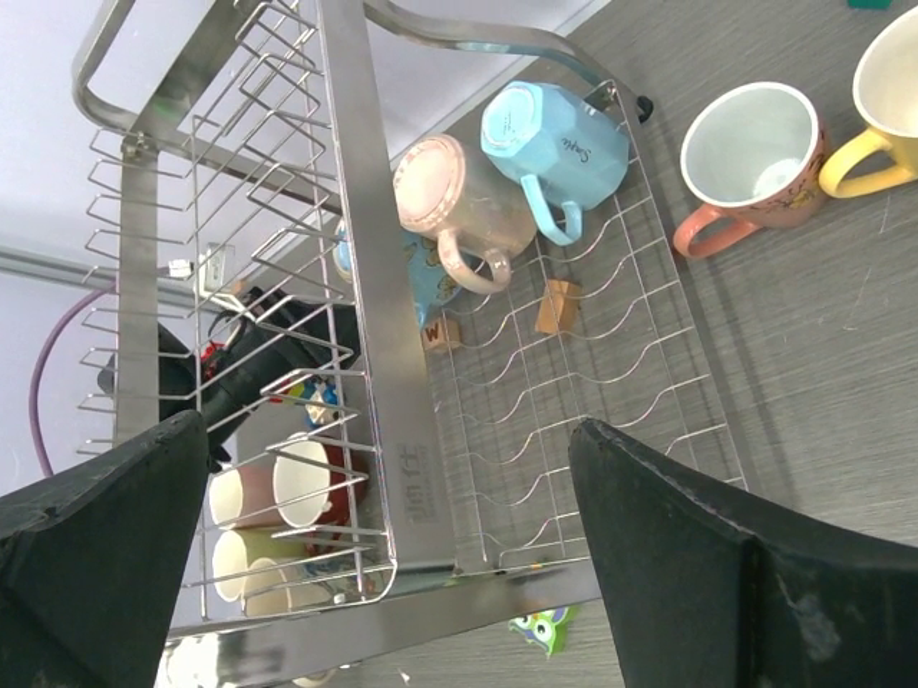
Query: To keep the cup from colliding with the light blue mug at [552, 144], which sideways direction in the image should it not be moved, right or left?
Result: left
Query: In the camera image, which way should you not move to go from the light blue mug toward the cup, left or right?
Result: left
